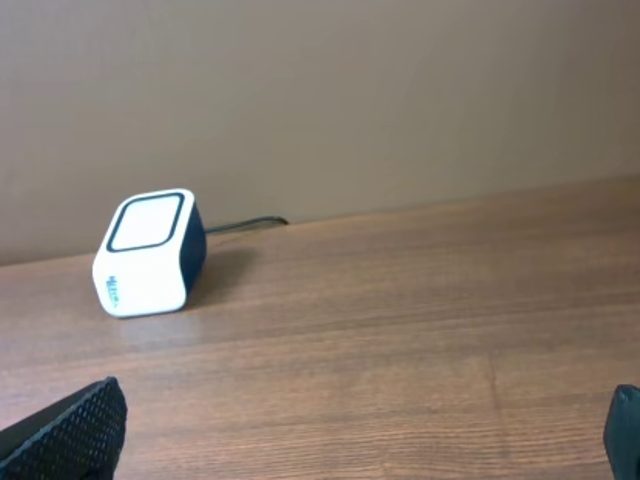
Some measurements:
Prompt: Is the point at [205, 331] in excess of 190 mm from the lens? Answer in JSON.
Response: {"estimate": true}

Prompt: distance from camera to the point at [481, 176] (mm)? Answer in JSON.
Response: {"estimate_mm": 595}

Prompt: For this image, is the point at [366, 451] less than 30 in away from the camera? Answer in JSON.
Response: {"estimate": true}

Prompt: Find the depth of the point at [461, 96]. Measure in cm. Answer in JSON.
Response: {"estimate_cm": 55.2}

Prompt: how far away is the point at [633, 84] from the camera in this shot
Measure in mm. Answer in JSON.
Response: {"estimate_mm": 525}

